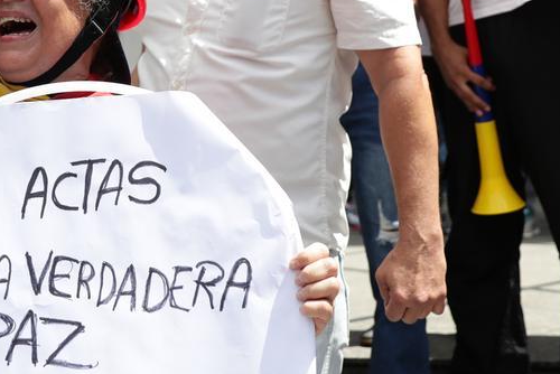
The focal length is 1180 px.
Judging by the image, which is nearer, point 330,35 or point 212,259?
point 212,259

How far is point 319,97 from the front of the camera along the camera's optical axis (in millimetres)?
2255

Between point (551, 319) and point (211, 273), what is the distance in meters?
3.21

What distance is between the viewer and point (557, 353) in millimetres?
3875

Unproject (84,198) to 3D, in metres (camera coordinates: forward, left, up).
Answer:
(1.59, 0.27, -0.02)

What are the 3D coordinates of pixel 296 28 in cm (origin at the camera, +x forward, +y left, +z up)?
(220, -3, 30)

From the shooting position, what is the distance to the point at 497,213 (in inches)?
133

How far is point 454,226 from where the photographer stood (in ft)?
11.4

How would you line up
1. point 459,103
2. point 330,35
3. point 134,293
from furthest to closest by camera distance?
point 459,103, point 330,35, point 134,293

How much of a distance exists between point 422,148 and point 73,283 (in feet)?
2.72

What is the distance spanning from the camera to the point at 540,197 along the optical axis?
134 inches

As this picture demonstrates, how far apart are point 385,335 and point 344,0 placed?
4.52 feet

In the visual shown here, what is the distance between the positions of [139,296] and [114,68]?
0.59m

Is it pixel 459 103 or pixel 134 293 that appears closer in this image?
pixel 134 293

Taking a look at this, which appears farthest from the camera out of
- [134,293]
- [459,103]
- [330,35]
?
[459,103]

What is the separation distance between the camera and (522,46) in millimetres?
3319

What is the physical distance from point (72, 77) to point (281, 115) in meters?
0.45

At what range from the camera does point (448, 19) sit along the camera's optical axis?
137 inches

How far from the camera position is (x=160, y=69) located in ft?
7.54

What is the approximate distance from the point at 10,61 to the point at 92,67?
0.60 feet

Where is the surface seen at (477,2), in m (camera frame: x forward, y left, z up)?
(3.40, -0.56, 0.52)

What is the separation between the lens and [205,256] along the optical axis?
1.57m
